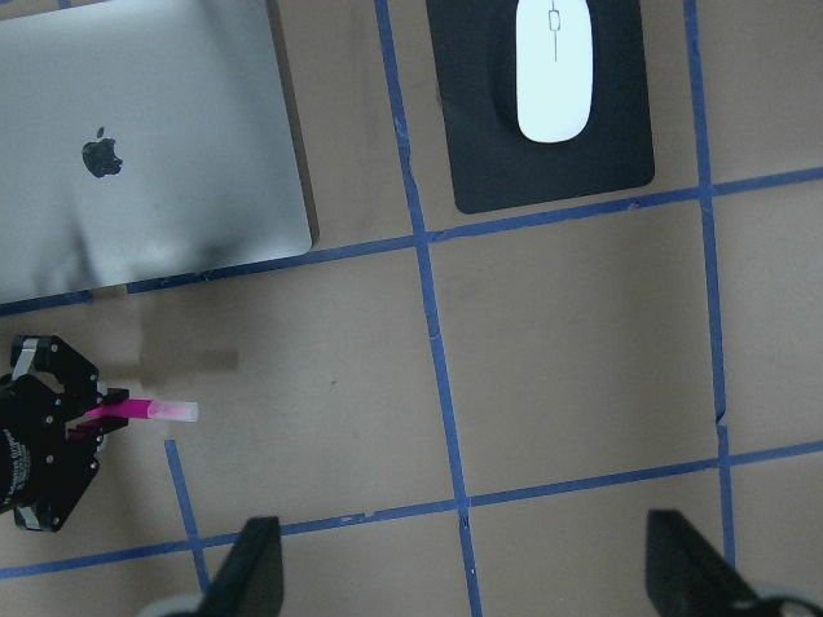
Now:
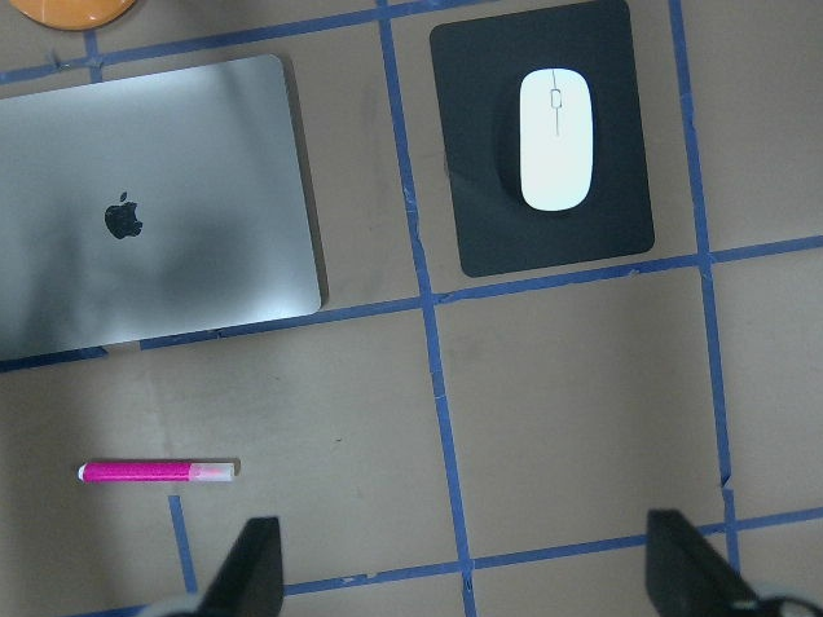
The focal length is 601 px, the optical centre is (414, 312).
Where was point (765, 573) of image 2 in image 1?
[760, 509]
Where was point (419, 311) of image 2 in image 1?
[413, 249]
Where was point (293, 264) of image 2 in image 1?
[281, 202]
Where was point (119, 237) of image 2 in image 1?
[99, 175]
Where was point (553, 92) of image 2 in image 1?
[551, 13]
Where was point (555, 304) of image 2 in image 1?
[552, 241]
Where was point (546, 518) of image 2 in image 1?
[542, 455]
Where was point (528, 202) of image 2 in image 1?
[525, 133]
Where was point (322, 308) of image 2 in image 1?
[313, 248]
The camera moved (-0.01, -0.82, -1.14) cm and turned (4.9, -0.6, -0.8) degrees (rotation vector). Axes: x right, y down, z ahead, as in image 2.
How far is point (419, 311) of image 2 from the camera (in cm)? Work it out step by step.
In image 1: (413, 249)
Lens distortion: small
With the camera's turn undone = (413, 249) rotated by (-4.9, 0.6, 0.8) degrees = (420, 301)
Disparity in y = 301 - 311 = -10 px
Pixels from centre = 301 - 312 = -11 px
Depth = (focal length * move down - pixels from centre * move ahead) / disparity = (601 * (-0.82) - (-11) * (-1.14)) / (-10) = (-492.82 - 12.54) / (-10) = -505.36 / (-10) = 50.5 cm
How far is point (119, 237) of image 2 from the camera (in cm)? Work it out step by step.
In image 1: (99, 175)
Lens distortion: small
With the camera's turn undone = (99, 175) rotated by (-4.9, 0.6, 0.8) degrees = (113, 225)
Disparity in y = 225 - 237 = -12 px
Pixels from centre = 225 - 312 = -87 px
Depth = (focal length * move down - pixels from centre * move ahead) / disparity = (601 * (-0.82) - (-87) * (-1.14)) / (-12) = (-492.82 - 99.18) / (-12) = -592 / (-12) = 49.3 cm
